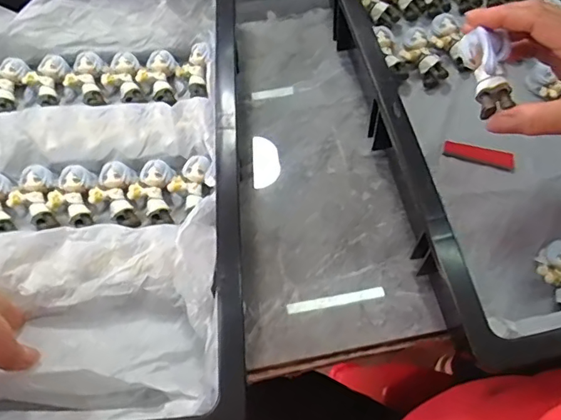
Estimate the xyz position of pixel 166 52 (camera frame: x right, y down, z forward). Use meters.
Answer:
(-0.111, -0.154, 0.492)

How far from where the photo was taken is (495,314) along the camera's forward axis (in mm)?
386

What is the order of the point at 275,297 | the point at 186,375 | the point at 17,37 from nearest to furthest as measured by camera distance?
1. the point at 186,375
2. the point at 275,297
3. the point at 17,37

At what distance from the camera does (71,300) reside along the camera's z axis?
389mm

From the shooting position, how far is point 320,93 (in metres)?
0.503

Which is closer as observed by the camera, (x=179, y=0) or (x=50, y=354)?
(x=50, y=354)

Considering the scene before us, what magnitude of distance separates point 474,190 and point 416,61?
142 millimetres

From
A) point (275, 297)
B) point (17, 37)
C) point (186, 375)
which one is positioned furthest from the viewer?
point (17, 37)

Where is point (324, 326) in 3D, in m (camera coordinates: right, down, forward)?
(0.035, 0.094, 0.404)

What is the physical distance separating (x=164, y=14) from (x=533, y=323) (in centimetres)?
42.6

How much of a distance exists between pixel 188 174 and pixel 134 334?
0.140m

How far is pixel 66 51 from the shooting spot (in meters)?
0.500

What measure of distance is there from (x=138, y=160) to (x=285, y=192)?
0.135 metres

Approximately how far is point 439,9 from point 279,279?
32.0 cm

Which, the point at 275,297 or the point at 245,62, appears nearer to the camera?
the point at 275,297

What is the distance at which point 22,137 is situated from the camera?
1.491ft

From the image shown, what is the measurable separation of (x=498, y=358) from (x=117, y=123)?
0.367 m

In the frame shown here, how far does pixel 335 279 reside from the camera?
1.384ft

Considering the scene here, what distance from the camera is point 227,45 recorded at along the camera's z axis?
42.9 centimetres

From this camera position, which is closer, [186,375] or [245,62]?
[186,375]

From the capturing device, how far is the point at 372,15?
0.513m

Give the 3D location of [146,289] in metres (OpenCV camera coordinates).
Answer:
(-0.103, 0.061, 0.391)

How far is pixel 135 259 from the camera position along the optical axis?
0.402 meters
